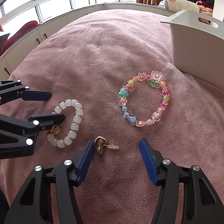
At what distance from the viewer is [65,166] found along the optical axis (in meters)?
0.067

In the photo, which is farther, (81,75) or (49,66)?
(49,66)

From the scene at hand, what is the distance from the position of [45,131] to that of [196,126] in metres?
0.202

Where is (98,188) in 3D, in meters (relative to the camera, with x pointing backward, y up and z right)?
(-0.092, -0.082, -0.015)

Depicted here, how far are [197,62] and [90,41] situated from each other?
232 millimetres

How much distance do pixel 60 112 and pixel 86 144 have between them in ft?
0.229

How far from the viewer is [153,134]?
11.0 cm

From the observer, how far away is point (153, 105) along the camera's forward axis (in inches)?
4.94

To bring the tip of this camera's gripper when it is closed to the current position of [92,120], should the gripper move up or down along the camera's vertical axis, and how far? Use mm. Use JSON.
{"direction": "up", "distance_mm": 30}

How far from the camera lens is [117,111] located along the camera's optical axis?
12.8 cm

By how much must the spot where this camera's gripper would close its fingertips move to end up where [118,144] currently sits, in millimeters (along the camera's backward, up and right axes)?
(16, 4, -1)

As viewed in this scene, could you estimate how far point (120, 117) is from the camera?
4.92 inches

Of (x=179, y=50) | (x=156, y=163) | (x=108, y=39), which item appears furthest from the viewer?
(x=108, y=39)

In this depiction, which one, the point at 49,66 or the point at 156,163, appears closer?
the point at 156,163

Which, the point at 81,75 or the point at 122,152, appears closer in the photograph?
the point at 122,152

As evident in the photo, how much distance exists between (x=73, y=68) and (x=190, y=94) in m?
0.195

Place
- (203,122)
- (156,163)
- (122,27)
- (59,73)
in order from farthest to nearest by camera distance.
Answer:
(122,27), (59,73), (203,122), (156,163)

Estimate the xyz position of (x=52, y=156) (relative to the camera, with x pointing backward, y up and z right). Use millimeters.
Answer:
(-111, -56, -77)

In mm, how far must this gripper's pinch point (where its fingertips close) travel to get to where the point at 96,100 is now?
63

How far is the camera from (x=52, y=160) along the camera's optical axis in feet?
0.358

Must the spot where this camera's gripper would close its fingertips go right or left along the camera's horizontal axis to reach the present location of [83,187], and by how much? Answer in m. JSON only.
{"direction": "left", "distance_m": 0.041}

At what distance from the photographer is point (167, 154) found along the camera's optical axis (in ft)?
0.315

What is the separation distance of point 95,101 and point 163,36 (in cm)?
26.3

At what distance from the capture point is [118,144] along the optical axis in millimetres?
112

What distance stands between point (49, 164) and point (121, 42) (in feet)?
0.833

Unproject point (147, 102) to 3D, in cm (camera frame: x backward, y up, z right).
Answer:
(-12.9, 1.3, 4.5)

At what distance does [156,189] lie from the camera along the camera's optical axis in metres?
0.080
